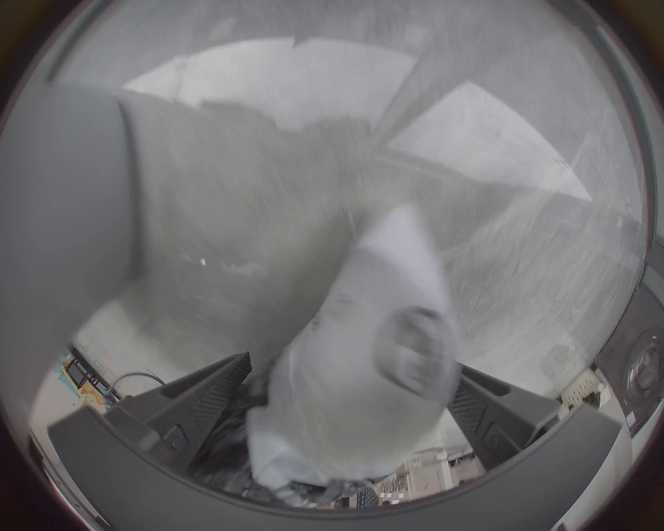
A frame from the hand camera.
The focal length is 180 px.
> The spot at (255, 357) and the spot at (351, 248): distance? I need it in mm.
109 millimeters
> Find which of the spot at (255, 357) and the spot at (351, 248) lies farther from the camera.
The spot at (255, 357)
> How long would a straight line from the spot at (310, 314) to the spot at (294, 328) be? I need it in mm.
16 millimeters
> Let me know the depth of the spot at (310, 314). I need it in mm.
105 millimeters
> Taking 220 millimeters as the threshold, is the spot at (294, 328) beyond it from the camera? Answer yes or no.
No
